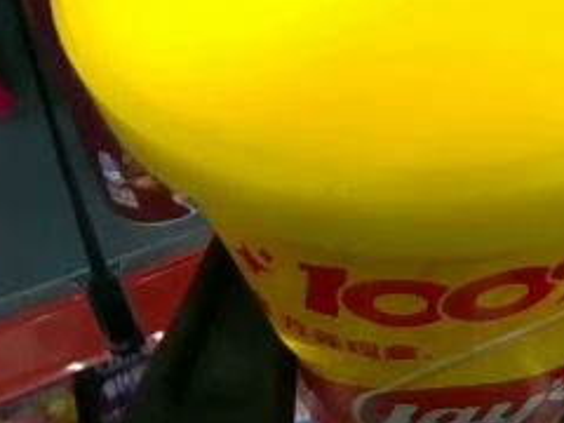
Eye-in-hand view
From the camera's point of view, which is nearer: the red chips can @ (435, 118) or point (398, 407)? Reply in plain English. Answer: The red chips can @ (435, 118), by the look of it.
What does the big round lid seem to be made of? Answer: Smooth plastic
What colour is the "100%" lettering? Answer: Red
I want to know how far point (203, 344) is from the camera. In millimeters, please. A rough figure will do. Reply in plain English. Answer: I'd say 89 mm.
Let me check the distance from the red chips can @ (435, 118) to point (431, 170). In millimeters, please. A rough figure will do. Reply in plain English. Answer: The distance is about 4 mm.
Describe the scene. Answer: A Lay's container with a large, bright lid fills much of the view, very close to the camera. Behind it is what looks like a store shelf with a dark red can on it and a red strip along its edge. Some colourful packaging is partly visible at the lower left.
